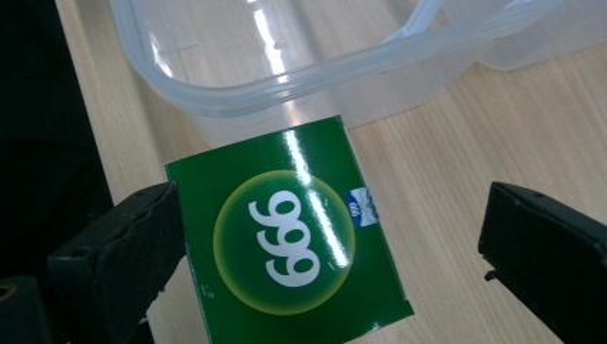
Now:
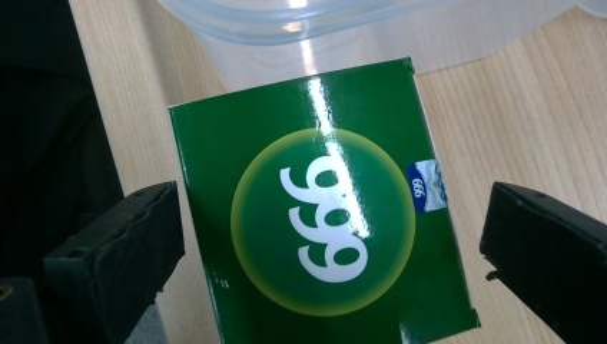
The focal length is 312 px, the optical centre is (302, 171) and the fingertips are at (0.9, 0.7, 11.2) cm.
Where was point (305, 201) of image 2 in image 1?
[268, 226]
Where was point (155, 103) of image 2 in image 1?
[151, 162]
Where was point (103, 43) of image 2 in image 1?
[108, 117]
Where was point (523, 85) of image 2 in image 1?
[454, 124]
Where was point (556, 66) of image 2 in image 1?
[478, 108]
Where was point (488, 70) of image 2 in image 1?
[424, 115]
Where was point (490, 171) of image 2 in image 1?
[436, 196]
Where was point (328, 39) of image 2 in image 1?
[290, 104]
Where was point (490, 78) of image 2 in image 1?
[426, 121]
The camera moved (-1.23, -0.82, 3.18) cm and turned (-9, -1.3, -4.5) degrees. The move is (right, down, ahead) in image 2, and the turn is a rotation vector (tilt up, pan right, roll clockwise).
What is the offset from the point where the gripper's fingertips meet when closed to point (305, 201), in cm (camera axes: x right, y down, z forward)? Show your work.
In image 1: (268, 226)
Lens distortion: small
With the camera's turn undone = (268, 226) rotated by (9, 1.3, 4.5) degrees = (273, 174)
Disparity in x = 273 - 305 = -32 px
Pixels from centre = 273 - 302 = -29 px
Depth = (focal length * move right - pixels from centre * move ahead) / disparity = (312 * (-1.23) - (-29) * 3.18) / (-32) = (-383.76 - (-92.22)) / (-32) = -291.54 / (-32) = 9.1 cm
Right of the camera = (x - centre x) * depth / focal length = (305 - 302) * 9.1 / 312 = 0.1 cm
Down from the camera = (y - centre y) * depth / focal length = (201 - 171) * 9.1 / 312 = 0.9 cm
From the fingertips = (right, down, depth) - fingertips = (0.1, 0.9, 9.1) - (0.9, 0.7, 11.2) = (-0.8, 0.2, -2.1) cm
Would the fingertips close on that exact spot? yes
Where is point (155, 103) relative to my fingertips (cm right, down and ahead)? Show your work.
In image 1: (151, 162)
Lens distortion: small
With the camera's turn undone = (151, 162) rotated by (9, 1.3, 4.5) degrees = (160, 101)
Disparity in x = 160 - 155 = 5 px, too small to triangulate
Estimated depth ≈ 16.6 cm
Right of the camera = (x - centre x) * depth / focal length = (155 - 302) * 16.6 / 312 = -7.8 cm
Down from the camera = (y - centre y) * depth / focal length = (103 - 171) * 16.6 / 312 = -3.6 cm
From the fingertips = (right, down, depth) - fingertips = (-7.8, -3.6, 16.6) - (0.9, 0.7, 11.2) = (-8.7, -4.3, 5.4) cm
Would the fingertips close on that exact spot? no
